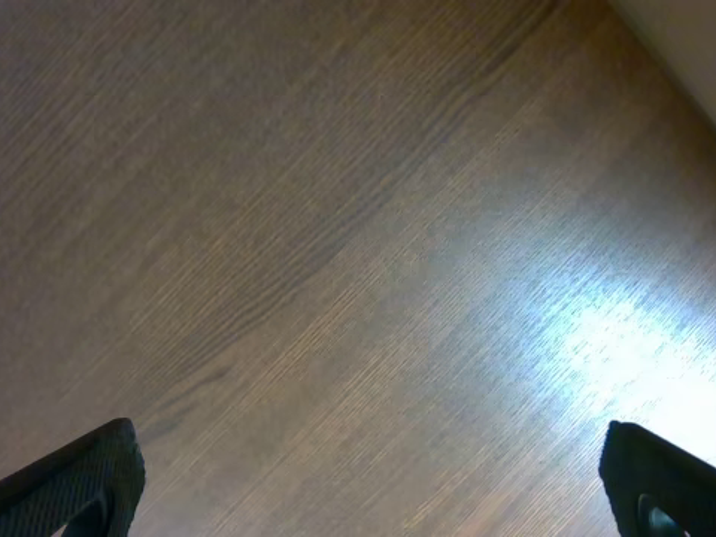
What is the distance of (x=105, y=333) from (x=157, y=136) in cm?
13.6

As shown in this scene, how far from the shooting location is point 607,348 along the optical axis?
0.37m

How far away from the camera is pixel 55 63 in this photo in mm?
308

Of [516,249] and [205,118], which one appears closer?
[205,118]

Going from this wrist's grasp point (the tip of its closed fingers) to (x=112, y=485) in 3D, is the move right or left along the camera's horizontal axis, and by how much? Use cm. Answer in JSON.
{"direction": "left", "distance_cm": 4.6}

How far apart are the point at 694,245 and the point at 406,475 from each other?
283mm

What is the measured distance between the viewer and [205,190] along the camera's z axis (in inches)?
12.81

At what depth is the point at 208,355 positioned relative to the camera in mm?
340

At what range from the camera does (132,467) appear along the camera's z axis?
9.4 centimetres

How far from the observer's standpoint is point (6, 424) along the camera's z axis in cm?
33.4

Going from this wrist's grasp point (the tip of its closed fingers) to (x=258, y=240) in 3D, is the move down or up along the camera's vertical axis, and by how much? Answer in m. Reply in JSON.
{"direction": "up", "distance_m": 0.053}

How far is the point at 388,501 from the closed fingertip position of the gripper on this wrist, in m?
0.31

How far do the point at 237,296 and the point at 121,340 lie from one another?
0.275 ft

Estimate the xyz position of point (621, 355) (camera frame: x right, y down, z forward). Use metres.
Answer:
(0.205, 0.068, 0.367)

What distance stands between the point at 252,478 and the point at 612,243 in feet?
1.04

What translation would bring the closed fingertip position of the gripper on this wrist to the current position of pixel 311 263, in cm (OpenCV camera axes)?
(-3.6, -3.8, 24.3)

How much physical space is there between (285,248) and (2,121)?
0.632ft

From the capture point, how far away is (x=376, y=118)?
0.33 m

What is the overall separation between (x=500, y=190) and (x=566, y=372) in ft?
0.49

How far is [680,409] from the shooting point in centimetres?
37.8

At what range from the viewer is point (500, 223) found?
1.134 feet

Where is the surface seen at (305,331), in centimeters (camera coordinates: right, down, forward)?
(-3.7, 4.5, 34.4)

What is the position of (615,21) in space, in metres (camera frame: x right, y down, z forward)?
(0.183, -0.176, 0.335)

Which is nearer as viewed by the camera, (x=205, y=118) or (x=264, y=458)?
(x=205, y=118)
